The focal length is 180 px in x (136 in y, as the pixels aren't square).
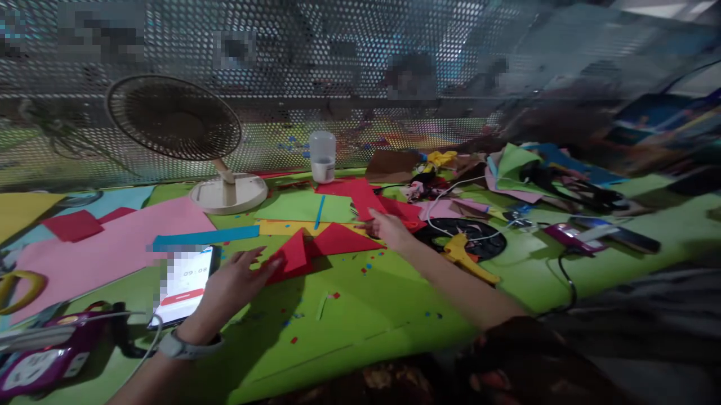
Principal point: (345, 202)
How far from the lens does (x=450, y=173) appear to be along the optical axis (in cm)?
67.6

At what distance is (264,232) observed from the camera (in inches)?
16.97

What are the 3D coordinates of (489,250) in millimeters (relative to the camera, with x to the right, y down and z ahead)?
(337, 151, 418)

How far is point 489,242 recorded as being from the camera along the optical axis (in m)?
0.44

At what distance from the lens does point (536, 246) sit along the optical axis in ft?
1.43

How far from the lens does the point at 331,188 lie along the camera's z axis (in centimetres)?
55.3

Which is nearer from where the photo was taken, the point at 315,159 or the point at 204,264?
the point at 204,264

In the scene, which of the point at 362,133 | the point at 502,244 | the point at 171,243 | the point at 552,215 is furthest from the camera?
the point at 362,133

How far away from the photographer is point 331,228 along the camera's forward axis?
0.44 metres

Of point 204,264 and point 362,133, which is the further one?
point 362,133

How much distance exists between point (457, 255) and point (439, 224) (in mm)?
125

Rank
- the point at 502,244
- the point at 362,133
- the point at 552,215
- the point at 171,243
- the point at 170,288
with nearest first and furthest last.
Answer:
the point at 170,288 < the point at 171,243 < the point at 502,244 < the point at 552,215 < the point at 362,133

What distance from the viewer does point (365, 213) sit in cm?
40.9

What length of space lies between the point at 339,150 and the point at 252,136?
422mm

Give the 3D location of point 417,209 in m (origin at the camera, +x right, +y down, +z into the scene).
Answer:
(0.207, 0.027, 0.515)

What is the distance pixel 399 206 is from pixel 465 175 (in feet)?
1.10

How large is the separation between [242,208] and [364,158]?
1.599 ft

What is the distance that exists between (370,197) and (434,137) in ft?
2.18

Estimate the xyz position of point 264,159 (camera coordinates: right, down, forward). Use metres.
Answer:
(-0.366, -0.257, 0.798)

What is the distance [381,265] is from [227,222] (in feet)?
1.29

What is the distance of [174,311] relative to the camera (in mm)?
286

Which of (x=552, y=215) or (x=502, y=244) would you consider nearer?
(x=502, y=244)

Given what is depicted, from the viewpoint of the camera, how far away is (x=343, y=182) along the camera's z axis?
574mm
